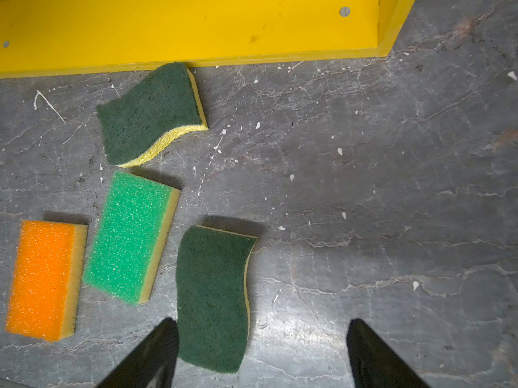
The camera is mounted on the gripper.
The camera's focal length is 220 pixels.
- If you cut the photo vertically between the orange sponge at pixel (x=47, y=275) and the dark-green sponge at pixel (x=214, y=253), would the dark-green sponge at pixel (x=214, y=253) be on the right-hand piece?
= yes
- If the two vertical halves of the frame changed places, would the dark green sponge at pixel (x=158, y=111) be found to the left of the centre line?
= no
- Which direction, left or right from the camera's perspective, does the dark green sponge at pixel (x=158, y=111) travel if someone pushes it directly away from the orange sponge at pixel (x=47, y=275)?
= right
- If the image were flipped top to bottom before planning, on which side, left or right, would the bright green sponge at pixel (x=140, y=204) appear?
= left
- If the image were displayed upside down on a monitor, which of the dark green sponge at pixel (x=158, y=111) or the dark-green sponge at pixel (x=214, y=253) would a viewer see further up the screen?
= the dark-green sponge
